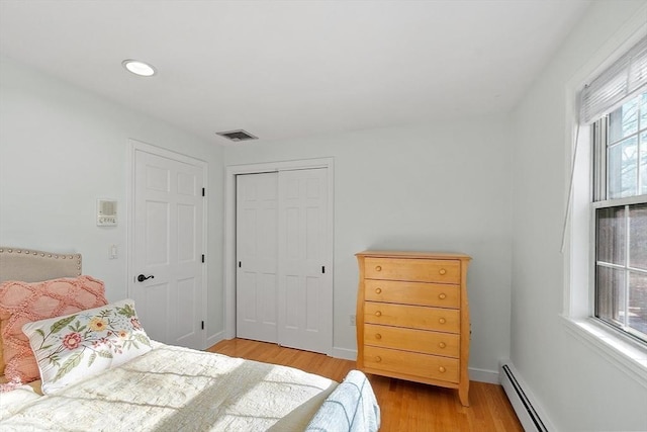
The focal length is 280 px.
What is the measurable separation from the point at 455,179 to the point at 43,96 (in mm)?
3252

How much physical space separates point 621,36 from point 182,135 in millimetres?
3219

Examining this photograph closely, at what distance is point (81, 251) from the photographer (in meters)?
2.05

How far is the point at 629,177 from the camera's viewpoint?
1186 millimetres

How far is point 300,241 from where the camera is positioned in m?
3.21

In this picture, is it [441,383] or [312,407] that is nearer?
[312,407]

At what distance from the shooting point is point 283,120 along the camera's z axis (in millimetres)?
2715

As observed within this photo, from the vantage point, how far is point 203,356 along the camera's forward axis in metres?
1.61

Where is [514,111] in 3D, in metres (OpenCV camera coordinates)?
(1.67, -0.91, 2.45)

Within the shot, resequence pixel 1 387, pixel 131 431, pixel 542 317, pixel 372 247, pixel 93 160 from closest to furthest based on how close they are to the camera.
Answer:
pixel 131 431 < pixel 1 387 < pixel 542 317 < pixel 93 160 < pixel 372 247

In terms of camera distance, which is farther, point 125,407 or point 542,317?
point 542,317

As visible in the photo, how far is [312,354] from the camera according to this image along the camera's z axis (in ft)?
10.2

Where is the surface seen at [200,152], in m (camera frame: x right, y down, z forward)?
(-1.39, -0.72, 3.17)

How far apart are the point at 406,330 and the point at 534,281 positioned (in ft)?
3.21

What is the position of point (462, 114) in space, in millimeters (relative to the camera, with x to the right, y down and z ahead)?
(1273, -925, 2561)

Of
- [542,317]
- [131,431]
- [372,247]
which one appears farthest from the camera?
[372,247]

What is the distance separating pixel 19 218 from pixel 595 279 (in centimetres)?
327

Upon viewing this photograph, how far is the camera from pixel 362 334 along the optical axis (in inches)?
95.8

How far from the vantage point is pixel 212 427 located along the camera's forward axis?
105cm

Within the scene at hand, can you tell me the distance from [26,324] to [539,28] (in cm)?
301

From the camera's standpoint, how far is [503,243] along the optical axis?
2.52 meters

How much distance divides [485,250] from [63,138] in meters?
3.48

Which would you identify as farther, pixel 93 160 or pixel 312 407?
pixel 93 160
